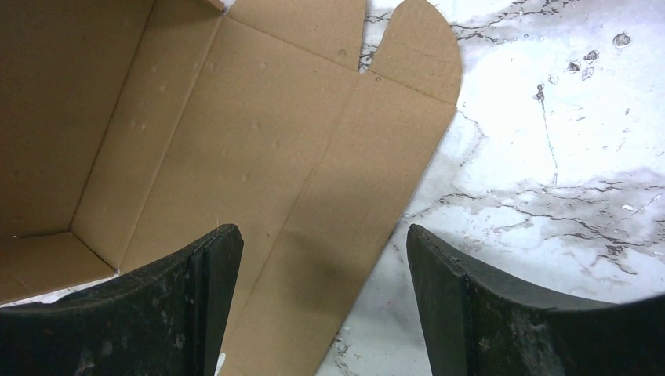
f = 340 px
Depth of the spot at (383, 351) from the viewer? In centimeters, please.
The camera is 16.8 cm from the spot at (383, 351).
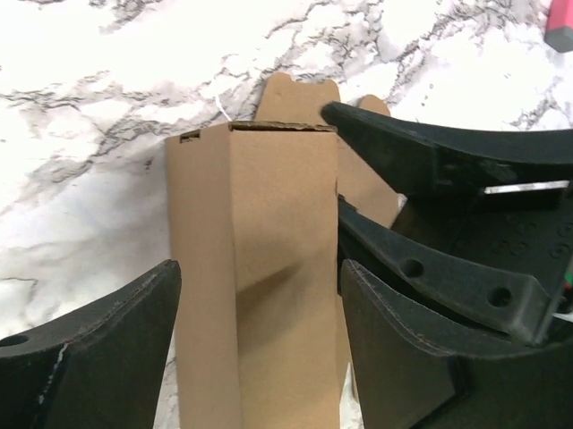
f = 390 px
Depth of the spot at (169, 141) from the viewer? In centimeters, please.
The camera is 21.2 cm from the spot at (169, 141).
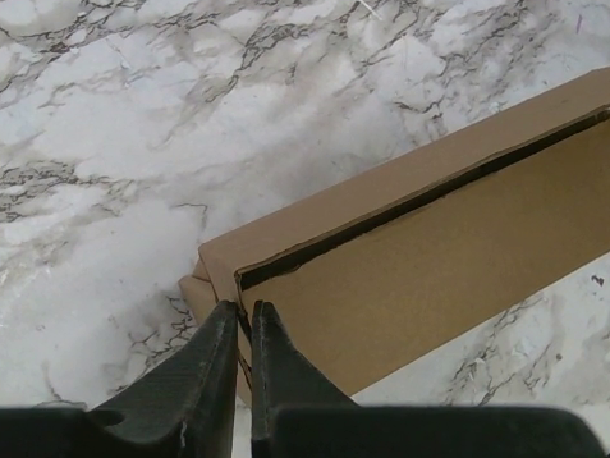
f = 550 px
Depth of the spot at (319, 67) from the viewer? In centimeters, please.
The camera is 28.9 cm from the spot at (319, 67).
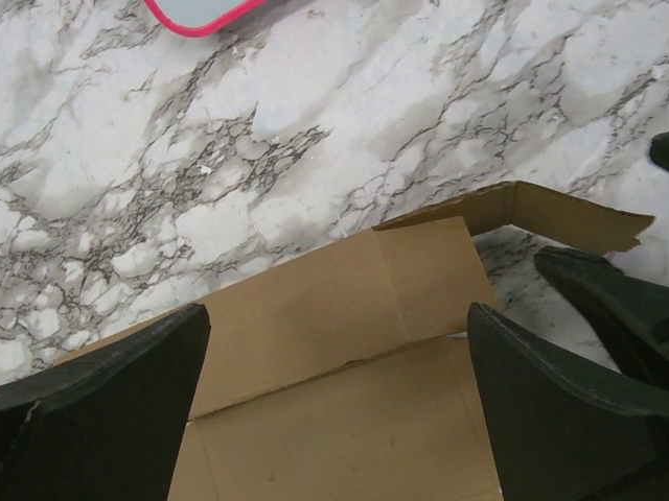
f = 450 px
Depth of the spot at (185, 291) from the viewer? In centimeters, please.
The camera is 31.4 cm from the spot at (185, 291).
